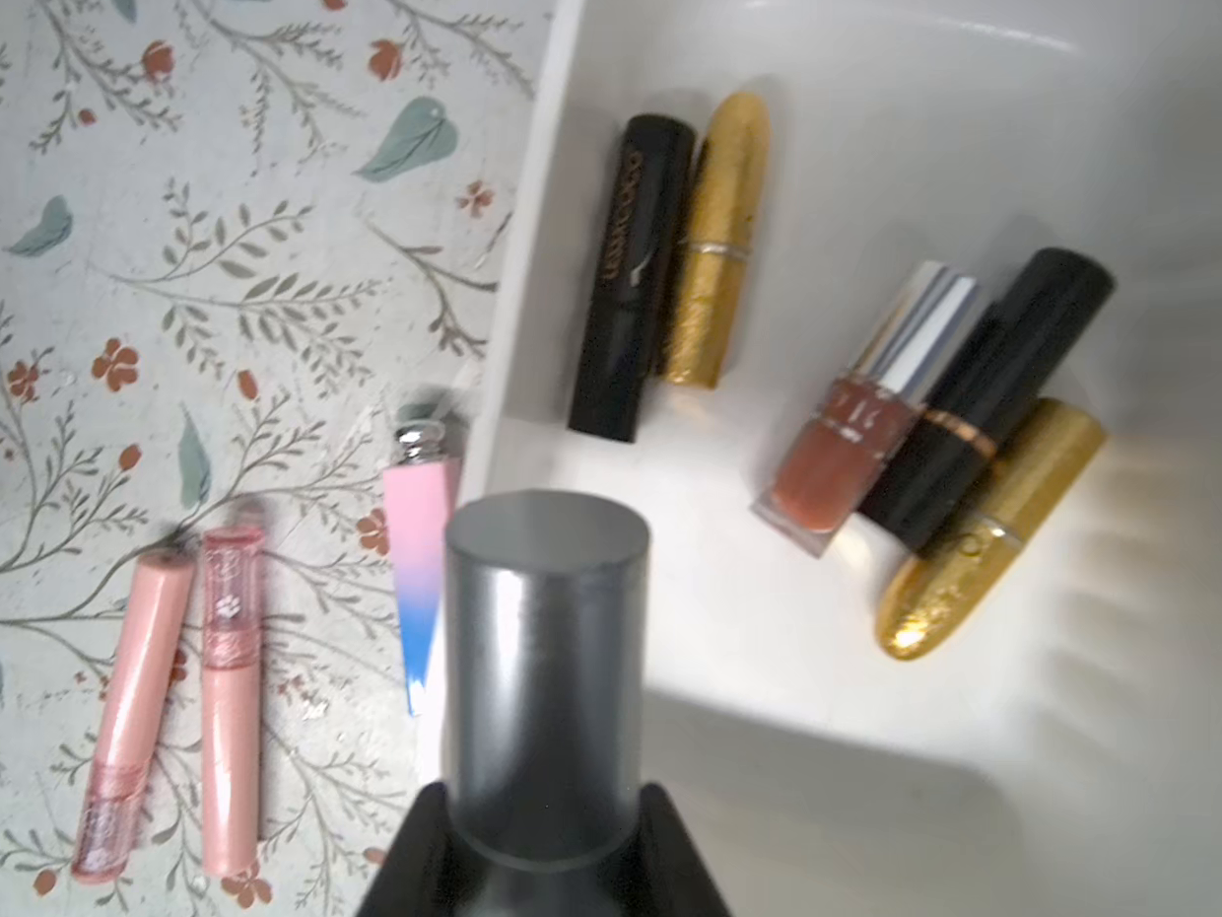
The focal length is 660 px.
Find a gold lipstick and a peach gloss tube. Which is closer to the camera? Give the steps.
Gold lipstick: at (938, 588), depth ~ 17.7 cm
Peach gloss tube: at (163, 571), depth ~ 21.2 cm
Compare the depths: 17.7 < 21.2
Answer: gold lipstick
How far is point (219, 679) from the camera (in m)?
0.21
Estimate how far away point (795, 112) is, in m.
0.19
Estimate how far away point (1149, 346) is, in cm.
17.2
